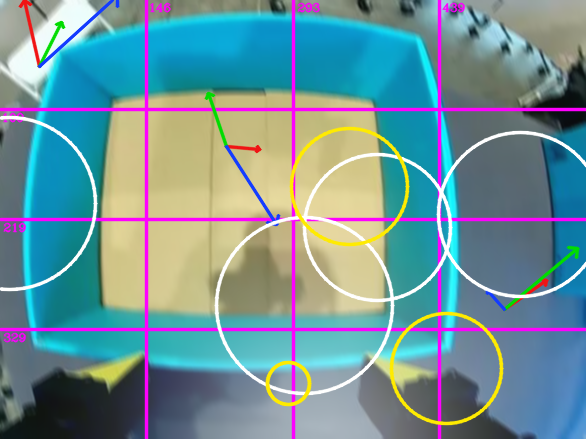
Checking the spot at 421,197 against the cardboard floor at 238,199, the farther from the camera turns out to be the cardboard floor at 238,199.
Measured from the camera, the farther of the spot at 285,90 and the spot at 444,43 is the spot at 444,43.
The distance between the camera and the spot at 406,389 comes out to 3 in.
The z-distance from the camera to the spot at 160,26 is 8 in.
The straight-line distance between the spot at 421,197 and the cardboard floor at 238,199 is 8 in.
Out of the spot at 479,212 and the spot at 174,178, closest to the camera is the spot at 174,178.
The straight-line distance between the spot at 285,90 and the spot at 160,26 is 7 in.
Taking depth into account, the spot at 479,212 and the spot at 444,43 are 62 in apart.
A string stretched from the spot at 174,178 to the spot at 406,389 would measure 13 in.
